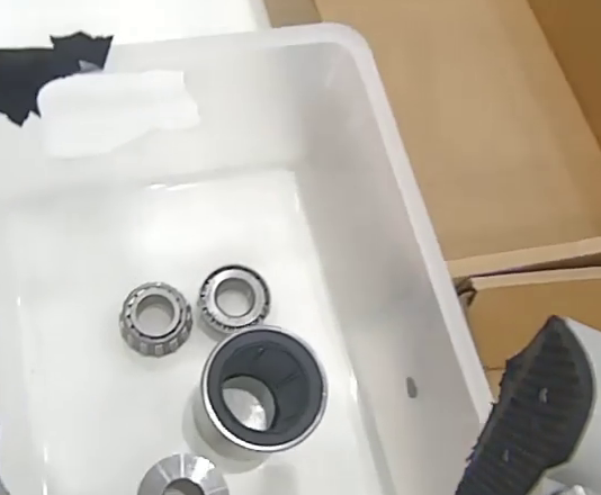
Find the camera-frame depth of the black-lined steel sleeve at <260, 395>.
234 mm
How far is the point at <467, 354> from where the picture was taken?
204 mm
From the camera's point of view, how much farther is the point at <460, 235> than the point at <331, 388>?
50 mm
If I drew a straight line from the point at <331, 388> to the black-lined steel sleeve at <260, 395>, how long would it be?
60 mm
